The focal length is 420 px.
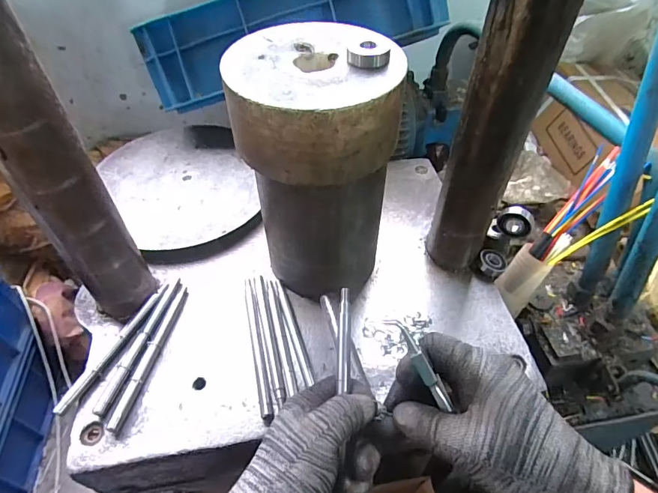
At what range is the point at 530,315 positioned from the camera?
0.58m

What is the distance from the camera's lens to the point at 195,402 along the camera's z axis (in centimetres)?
41.3

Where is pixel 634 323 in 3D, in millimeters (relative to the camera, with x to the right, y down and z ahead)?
(409, 103, 562)

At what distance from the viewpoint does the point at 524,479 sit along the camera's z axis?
0.25 metres

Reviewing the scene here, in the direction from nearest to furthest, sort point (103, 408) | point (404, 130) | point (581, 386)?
point (103, 408) < point (581, 386) < point (404, 130)

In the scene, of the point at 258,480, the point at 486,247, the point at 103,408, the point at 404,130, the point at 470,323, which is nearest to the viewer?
the point at 258,480

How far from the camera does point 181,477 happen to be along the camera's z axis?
1.403 ft

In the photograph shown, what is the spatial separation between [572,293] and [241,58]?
51.7cm

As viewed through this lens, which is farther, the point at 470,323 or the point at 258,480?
the point at 470,323

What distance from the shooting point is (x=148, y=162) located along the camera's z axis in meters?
0.63

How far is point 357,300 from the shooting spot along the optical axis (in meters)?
0.49

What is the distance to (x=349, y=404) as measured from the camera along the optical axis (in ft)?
0.98

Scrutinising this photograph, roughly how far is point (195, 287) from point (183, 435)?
0.17 metres

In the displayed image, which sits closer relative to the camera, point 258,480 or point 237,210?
point 258,480

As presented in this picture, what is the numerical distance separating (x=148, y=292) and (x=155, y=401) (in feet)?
0.42

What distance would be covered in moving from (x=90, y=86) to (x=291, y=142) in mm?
806

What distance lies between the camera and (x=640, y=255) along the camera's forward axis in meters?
0.46

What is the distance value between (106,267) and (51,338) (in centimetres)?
52.1

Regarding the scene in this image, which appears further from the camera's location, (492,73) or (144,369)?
(144,369)

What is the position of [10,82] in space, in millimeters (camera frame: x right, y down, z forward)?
(-215, -110, 283)

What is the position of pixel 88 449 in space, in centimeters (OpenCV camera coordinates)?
(-22.0, 18.6, 38.4)

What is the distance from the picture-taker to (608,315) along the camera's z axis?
0.52 meters

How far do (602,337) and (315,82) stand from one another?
48.8 centimetres
